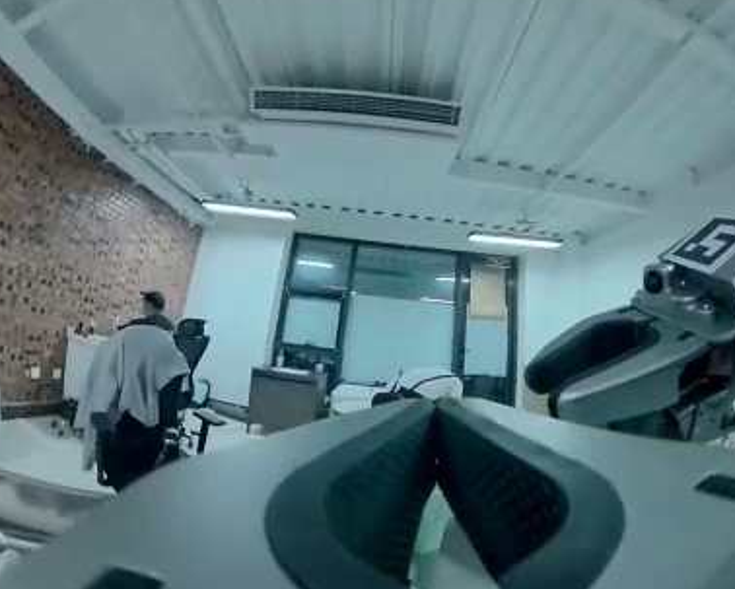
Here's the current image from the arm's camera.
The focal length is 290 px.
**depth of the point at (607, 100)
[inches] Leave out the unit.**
62.5

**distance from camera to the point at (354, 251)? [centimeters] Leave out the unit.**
548.0

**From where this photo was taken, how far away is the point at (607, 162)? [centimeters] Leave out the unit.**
234.9

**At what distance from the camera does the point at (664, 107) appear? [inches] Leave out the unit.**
54.0

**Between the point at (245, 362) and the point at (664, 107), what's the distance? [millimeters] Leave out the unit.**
6720

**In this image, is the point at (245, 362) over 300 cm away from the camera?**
Yes

